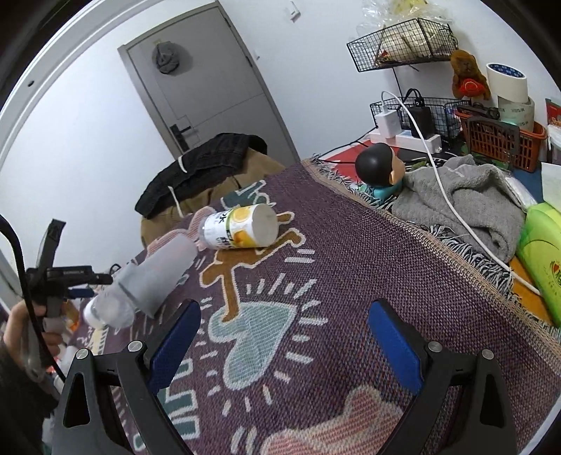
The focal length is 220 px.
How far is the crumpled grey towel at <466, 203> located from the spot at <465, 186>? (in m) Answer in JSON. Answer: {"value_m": 0.020}
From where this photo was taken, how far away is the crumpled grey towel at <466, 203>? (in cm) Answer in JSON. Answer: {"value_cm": 16.5}
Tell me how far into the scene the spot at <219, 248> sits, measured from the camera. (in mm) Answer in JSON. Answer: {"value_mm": 347}
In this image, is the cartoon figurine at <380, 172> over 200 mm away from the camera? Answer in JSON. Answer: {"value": true}
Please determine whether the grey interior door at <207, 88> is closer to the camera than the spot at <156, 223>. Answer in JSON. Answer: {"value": false}
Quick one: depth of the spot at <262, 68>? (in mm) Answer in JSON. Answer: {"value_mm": 1209}
